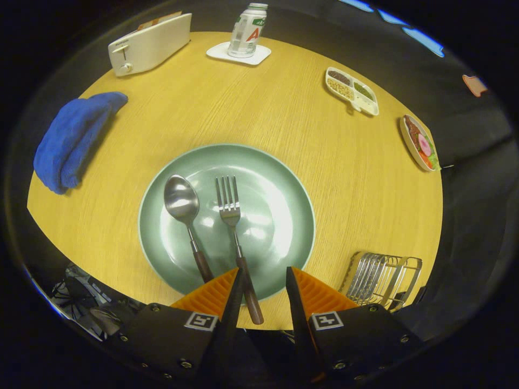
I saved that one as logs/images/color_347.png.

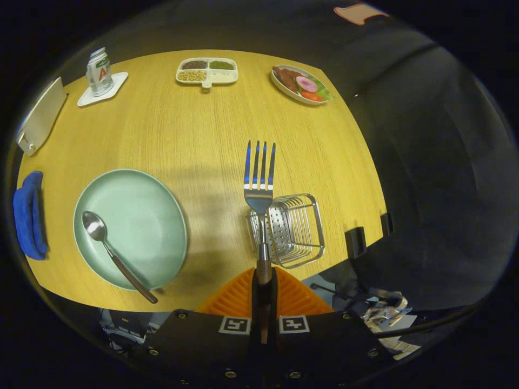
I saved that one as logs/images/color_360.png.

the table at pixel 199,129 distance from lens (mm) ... 309
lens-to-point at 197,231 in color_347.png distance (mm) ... 192
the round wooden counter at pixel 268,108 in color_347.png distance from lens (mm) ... 262
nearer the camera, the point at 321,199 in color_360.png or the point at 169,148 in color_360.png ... point at 169,148 in color_360.png
